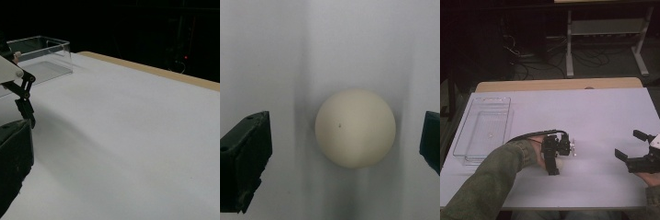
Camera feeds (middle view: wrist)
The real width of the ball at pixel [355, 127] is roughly 4 cm.
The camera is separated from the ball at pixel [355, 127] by 8 cm.
